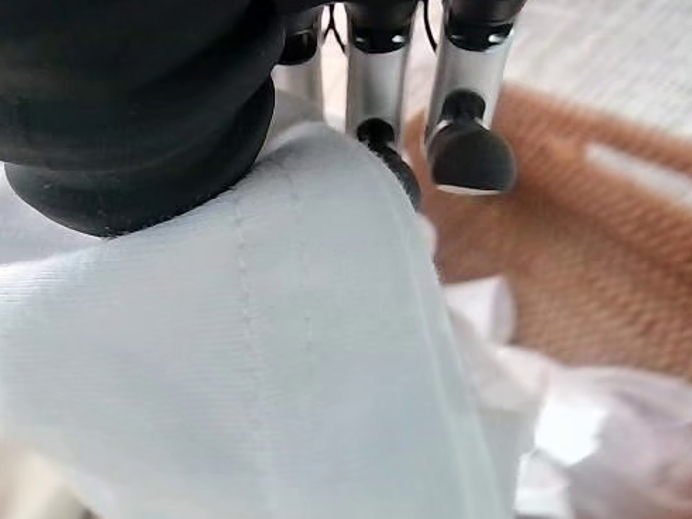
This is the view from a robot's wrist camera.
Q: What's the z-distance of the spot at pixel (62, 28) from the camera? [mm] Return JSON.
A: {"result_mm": 41}
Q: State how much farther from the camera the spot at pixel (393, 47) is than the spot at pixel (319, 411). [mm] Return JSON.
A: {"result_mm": 45}
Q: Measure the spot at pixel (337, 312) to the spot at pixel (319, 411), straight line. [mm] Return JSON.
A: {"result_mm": 18}
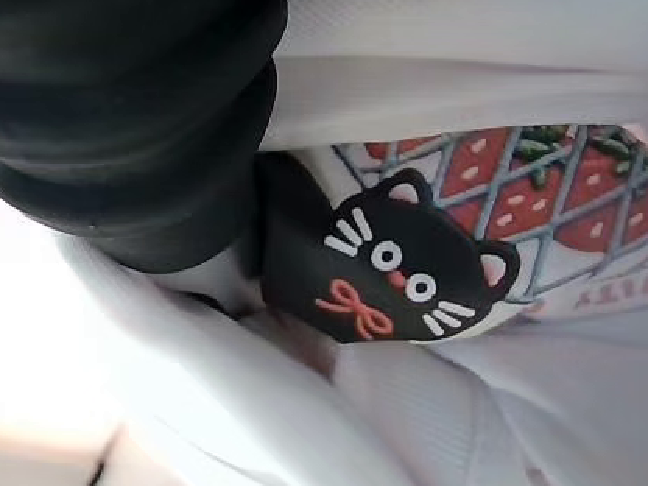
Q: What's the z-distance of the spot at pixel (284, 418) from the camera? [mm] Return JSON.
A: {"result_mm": 92}
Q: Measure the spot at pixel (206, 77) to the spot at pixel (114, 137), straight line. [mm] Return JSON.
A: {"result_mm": 15}
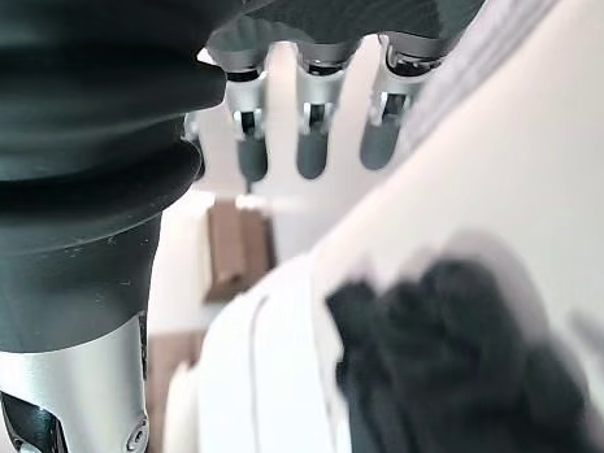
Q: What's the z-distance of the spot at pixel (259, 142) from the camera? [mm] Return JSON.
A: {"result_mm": 172}
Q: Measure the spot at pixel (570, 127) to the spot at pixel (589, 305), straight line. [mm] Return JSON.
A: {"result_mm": 143}
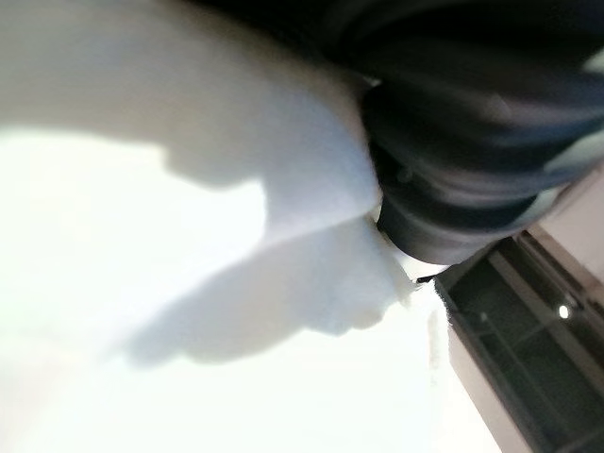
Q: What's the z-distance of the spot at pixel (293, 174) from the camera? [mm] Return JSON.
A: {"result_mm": 72}
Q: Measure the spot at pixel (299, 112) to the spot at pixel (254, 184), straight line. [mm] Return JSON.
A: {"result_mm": 22}
